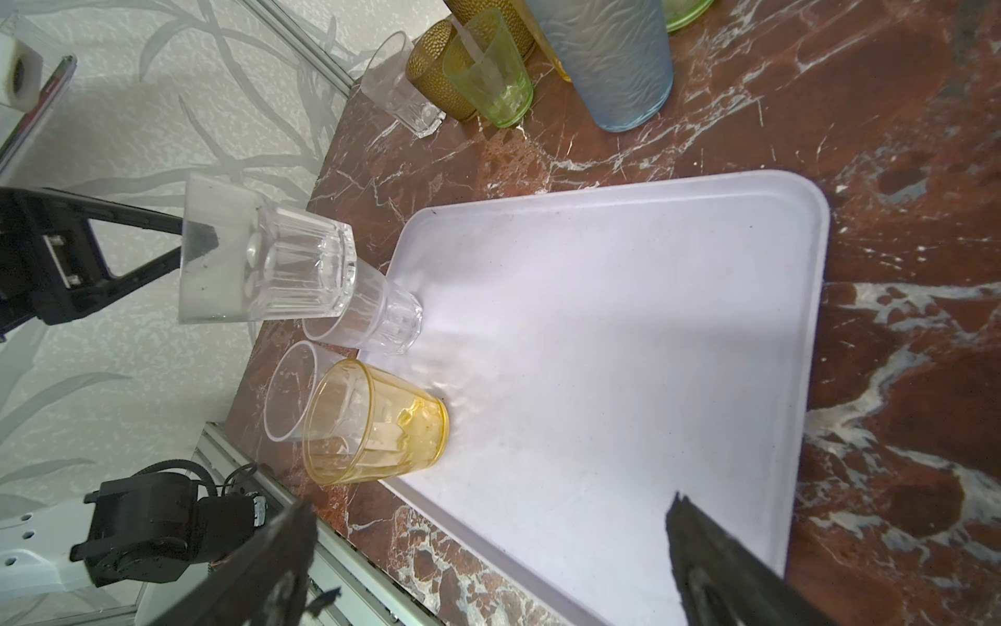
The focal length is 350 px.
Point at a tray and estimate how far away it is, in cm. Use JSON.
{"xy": [613, 348], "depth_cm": 24.5}
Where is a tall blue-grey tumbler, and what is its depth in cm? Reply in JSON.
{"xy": [606, 37], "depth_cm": 23.2}
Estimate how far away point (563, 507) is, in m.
0.231
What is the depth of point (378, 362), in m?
0.399
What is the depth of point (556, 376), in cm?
26.4
